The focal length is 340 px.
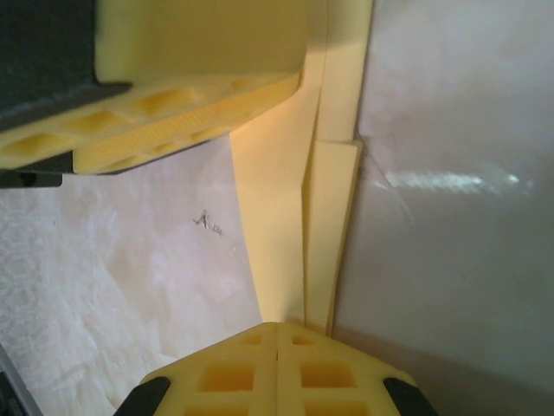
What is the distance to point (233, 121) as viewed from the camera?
3.57 inches

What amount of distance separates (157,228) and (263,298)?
65 millimetres

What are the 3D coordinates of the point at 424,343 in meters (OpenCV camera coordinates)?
(0.031, 0.028, 0.071)

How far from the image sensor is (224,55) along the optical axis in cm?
5.3

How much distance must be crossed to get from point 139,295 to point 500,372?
5.55 inches

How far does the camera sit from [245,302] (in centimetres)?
10.8

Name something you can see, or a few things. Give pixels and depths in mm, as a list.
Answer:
- folded strip [281,217]: 92 mm

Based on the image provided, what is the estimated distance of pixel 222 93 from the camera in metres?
0.063

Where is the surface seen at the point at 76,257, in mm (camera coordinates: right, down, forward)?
(-124, 29, 209)

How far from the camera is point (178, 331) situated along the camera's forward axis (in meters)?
0.136

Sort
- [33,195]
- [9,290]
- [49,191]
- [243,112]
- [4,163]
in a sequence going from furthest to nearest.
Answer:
[9,290] > [33,195] > [49,191] > [243,112] > [4,163]

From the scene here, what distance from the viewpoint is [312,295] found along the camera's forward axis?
0.087m

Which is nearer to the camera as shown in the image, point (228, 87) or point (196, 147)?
point (228, 87)

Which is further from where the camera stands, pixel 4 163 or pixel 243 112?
pixel 243 112

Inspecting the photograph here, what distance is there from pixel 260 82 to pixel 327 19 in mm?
29

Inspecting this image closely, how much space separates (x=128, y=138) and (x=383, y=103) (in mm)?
57

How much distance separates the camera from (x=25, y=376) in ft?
1.079

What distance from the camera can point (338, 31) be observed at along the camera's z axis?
0.077 metres
